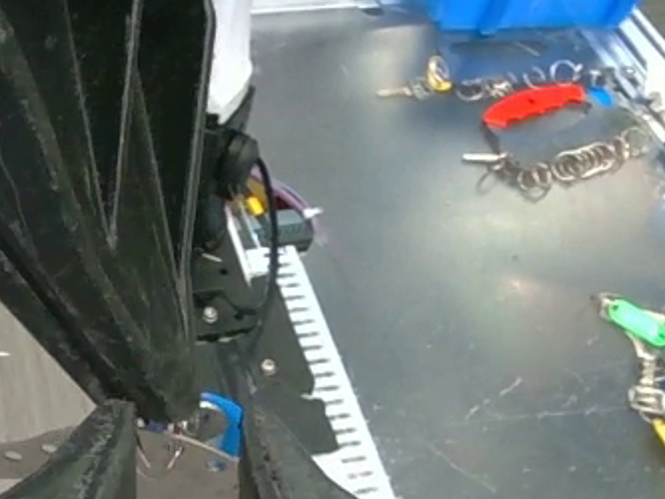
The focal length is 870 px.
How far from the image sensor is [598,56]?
901mm

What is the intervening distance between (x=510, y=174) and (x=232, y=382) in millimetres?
325

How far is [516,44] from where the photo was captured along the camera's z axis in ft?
2.911

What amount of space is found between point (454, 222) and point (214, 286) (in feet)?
0.698

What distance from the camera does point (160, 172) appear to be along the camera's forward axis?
0.159 meters

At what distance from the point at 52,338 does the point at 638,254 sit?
0.667m

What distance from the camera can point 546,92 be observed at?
83.7cm

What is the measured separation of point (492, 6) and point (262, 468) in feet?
2.664

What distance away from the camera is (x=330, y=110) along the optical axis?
0.774 metres

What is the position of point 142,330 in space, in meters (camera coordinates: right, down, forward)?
(-0.032, 0.013, 0.141)

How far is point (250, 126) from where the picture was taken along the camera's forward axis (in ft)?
2.428

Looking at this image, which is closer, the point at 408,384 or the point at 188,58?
the point at 188,58

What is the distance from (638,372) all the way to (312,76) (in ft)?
1.211

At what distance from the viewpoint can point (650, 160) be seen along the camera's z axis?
82.0cm

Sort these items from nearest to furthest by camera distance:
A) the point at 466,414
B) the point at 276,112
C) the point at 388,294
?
the point at 466,414
the point at 388,294
the point at 276,112

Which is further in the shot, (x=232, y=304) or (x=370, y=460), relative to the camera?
(x=232, y=304)

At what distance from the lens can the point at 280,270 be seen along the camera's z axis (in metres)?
0.646

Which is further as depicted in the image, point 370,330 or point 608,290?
point 608,290

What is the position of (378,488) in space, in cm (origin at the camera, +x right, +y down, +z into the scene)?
(2.8, 15.1, 54.6)

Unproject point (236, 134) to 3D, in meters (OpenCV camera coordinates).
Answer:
(-0.060, -0.069, 0.526)

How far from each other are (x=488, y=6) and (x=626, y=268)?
29.2 centimetres

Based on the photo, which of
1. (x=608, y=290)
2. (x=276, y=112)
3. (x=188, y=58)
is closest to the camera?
(x=188, y=58)

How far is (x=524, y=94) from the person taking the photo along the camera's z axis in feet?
2.721
